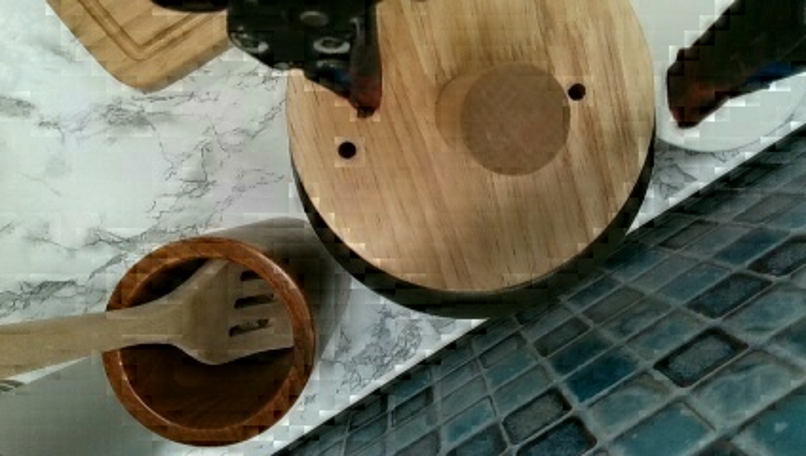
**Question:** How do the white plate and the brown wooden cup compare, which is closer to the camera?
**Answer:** brown wooden cup

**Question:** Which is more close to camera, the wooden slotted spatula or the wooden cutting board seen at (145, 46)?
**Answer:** wooden slotted spatula

